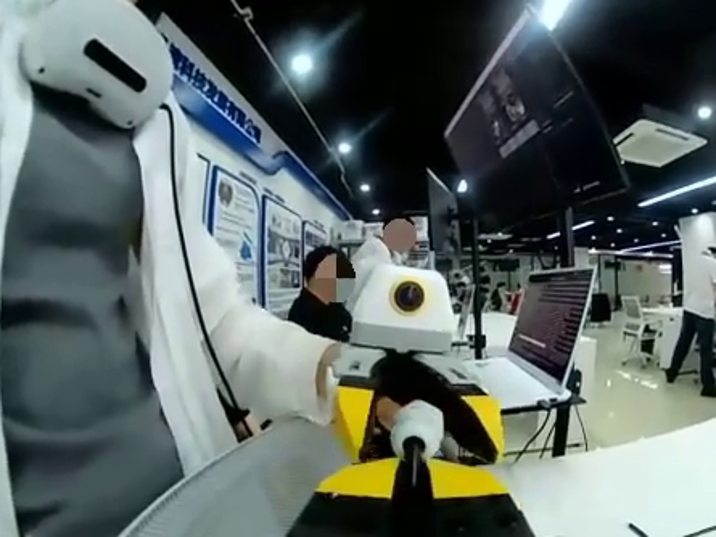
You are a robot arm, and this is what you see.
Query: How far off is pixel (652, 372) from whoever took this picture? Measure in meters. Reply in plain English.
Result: I'd estimate 2.76 m.
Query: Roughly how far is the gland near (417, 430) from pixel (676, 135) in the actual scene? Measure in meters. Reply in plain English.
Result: Around 3.58 m, point to point.
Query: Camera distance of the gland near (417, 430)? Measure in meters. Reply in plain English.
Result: The gland near (417, 430) sits about 0.12 m away.
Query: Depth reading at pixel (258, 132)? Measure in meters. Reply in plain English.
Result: 2.78 m.
